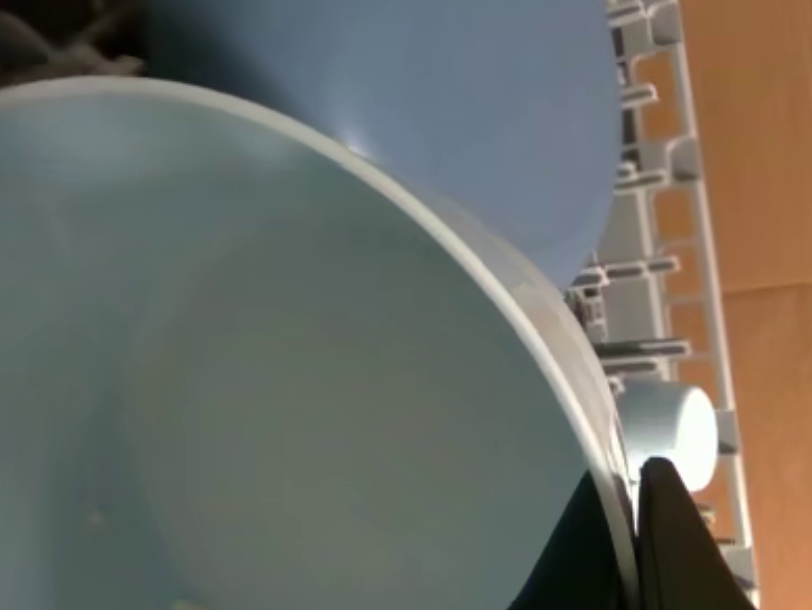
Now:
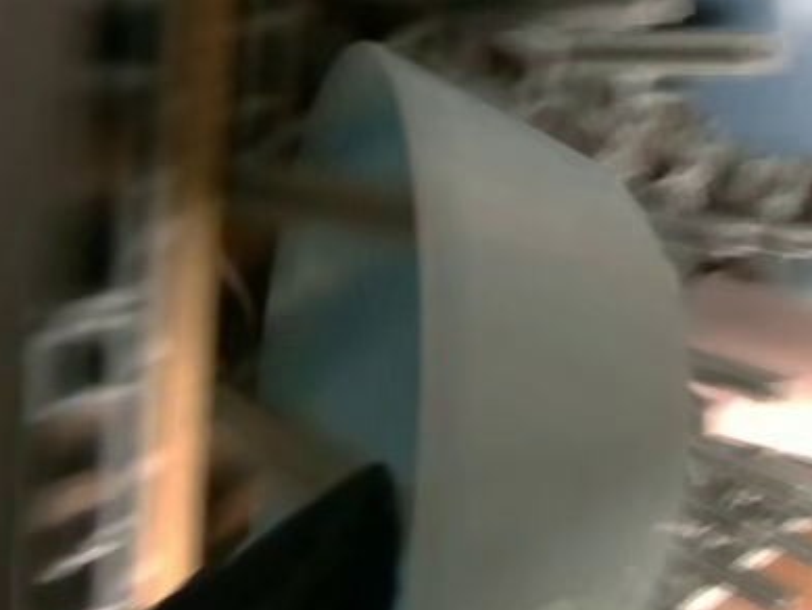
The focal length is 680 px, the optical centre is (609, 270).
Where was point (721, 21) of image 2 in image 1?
hidden
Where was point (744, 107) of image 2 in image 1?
hidden
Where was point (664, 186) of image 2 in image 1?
hidden
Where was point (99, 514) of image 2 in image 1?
out of view
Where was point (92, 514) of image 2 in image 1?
out of view
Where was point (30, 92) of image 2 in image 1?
out of view
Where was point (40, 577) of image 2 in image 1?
out of view
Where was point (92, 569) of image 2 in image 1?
out of view
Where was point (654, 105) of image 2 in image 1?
hidden
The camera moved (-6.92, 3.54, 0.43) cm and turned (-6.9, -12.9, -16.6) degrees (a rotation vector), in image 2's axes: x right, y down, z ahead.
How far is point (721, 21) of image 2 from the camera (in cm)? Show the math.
Same point in image 1: hidden, so can't triangulate
Depth ≈ 19.9 cm
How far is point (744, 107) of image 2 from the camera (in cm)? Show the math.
Same point in image 1: hidden, so can't triangulate
Depth ≈ 22.6 cm
